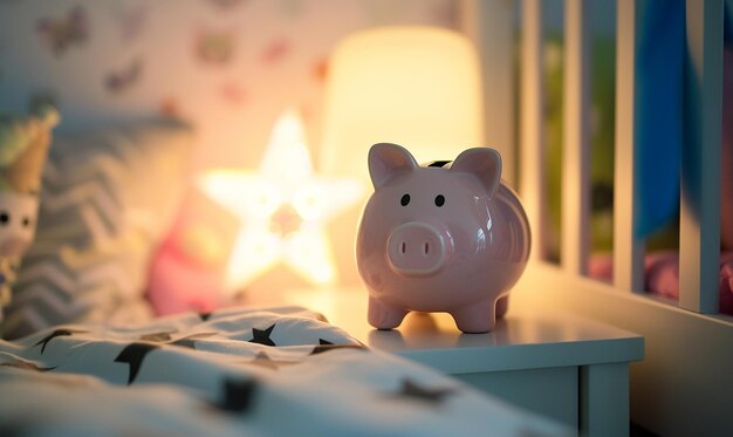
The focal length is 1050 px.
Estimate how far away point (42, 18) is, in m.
1.253
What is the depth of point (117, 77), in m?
1.285
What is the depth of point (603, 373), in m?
0.818
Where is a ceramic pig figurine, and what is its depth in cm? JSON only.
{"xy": [440, 239], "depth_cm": 79.8}
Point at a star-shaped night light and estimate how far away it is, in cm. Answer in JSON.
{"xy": [281, 210], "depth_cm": 119.0}
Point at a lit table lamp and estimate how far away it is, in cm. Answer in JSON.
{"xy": [397, 107], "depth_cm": 112.6}
